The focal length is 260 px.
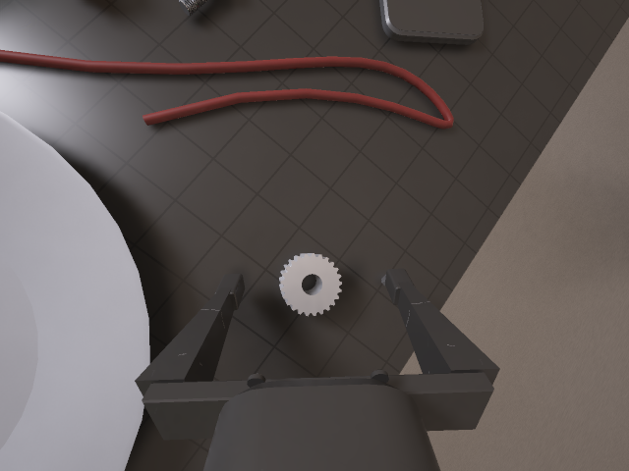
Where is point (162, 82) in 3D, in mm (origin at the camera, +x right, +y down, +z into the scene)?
(-88, -89, 151)

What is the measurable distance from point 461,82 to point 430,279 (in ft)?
0.474

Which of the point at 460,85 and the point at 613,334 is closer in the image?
the point at 460,85

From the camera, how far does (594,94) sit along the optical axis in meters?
1.082

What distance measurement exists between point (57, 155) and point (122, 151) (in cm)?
2.8

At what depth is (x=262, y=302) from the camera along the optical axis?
0.154 meters

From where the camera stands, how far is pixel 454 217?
18.2cm

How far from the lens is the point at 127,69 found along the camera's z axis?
0.470 ft

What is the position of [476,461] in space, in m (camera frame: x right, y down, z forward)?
(0.556, 0.778, 0.890)

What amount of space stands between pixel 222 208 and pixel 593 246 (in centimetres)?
146.8

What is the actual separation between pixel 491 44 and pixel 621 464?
1.686 m

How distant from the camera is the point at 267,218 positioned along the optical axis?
158 mm

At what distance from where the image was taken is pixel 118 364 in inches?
4.91

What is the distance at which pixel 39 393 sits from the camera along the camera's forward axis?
0.127 meters

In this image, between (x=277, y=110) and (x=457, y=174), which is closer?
(x=277, y=110)

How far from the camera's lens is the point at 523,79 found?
0.200m

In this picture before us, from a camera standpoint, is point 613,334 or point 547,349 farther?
point 613,334

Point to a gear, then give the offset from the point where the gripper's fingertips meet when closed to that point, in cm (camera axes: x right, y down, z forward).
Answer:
[320,288], offset (0.3, 0.6, 0.4)
